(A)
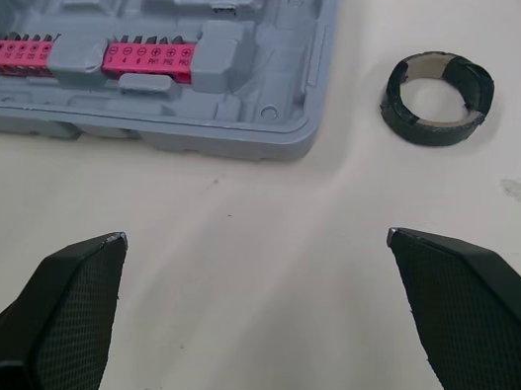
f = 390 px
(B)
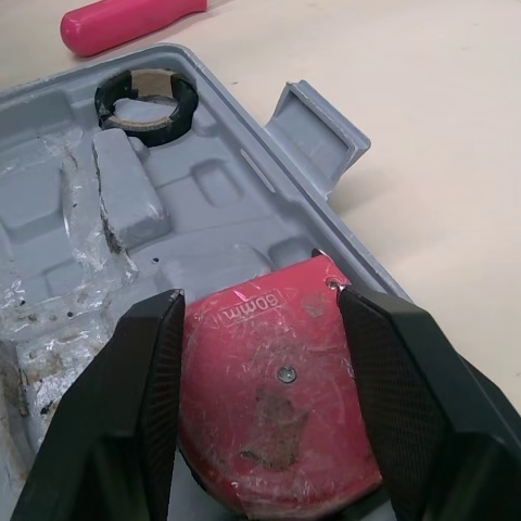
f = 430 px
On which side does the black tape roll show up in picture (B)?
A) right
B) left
B
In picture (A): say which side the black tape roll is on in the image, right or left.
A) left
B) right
B
